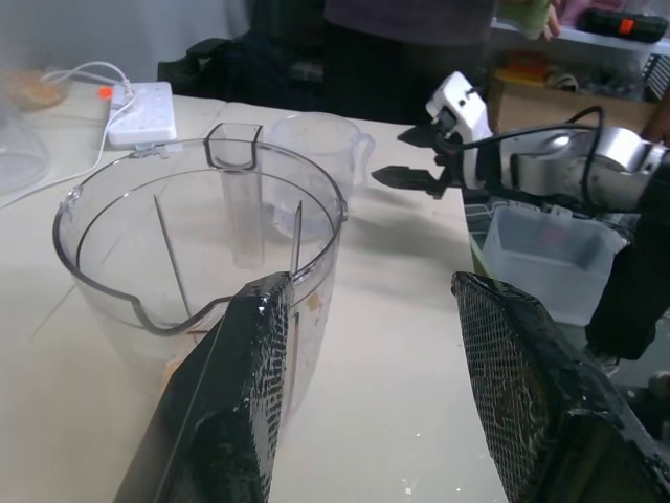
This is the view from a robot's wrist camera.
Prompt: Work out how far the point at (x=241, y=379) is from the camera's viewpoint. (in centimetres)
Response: Depth: 6.0 centimetres.

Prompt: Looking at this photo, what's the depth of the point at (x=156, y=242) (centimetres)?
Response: Its depth is about 24.9 centimetres.

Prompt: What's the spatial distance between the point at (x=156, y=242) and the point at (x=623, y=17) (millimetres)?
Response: That's roughly 1336 millimetres.

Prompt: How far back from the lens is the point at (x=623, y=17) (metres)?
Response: I'd estimate 1.062 metres.

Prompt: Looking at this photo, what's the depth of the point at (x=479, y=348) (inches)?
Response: Estimated at 3.4 inches.

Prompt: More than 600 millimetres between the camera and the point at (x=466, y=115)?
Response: no

